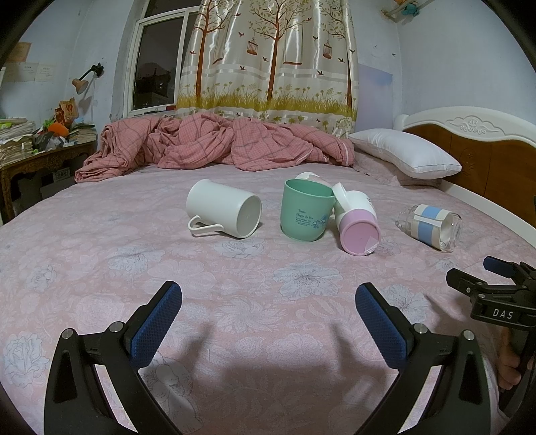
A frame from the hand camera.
### Guess how far the white mug at (x=231, y=210) is from the lens. Answer in m.
about 0.300 m

### distance the pink blanket at (x=200, y=139) and the green cup at (x=308, y=204)
Answer in m.
about 0.783 m

### How long is the white mug at (x=231, y=210) at its longest point (m)?
about 0.130 m

### What's the minimum gripper opening that fits around the white mug at (x=231, y=210) (m)?
about 0.076 m

### Distance between the pillow at (x=415, y=156) and the white mug at (x=231, y=210) please
Answer in m.
about 0.832 m

### Which is the more distant of the green cup and the pink blanket at (x=200, y=139)?
the pink blanket

